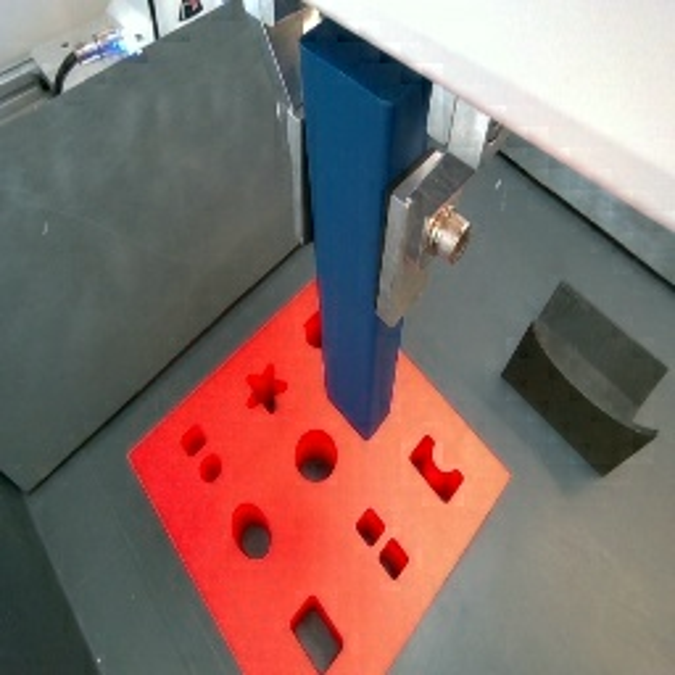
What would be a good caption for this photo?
A long bar is held upright over a board with cutouts of various shapes.
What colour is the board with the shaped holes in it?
Bright red-orange
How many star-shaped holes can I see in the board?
Just one
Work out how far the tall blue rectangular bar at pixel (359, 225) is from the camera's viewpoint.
13.0 cm.
